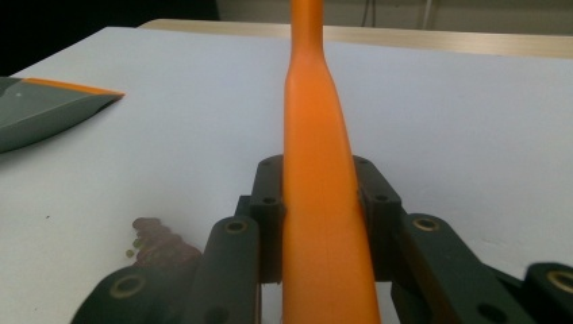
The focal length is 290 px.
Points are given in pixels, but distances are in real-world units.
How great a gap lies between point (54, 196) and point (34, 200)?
16mm

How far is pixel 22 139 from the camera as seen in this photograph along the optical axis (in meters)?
0.268

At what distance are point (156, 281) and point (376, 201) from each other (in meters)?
0.053

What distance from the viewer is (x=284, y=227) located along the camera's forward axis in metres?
0.078

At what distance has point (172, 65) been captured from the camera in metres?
0.366

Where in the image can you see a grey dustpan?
(41, 111)

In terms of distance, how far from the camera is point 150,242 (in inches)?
7.12

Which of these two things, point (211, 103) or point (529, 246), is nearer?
point (529, 246)

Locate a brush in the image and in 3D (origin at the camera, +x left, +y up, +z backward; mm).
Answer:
(318, 135), at (-10, 8, -90)

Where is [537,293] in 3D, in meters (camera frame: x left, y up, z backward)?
(-0.046, -0.024, -0.054)

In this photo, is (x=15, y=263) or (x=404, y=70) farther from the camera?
(x=404, y=70)

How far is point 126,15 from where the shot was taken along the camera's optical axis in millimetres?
1016

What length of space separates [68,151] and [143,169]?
0.092 m

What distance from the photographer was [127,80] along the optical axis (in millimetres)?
354

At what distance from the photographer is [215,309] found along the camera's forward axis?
4.7 cm

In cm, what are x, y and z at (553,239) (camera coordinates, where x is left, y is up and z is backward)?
(-13.9, -4.1, -15.2)

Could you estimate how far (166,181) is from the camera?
21.9 centimetres

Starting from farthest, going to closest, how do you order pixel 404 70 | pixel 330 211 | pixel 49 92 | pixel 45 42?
pixel 45 42, pixel 49 92, pixel 404 70, pixel 330 211

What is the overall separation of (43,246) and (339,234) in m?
0.212
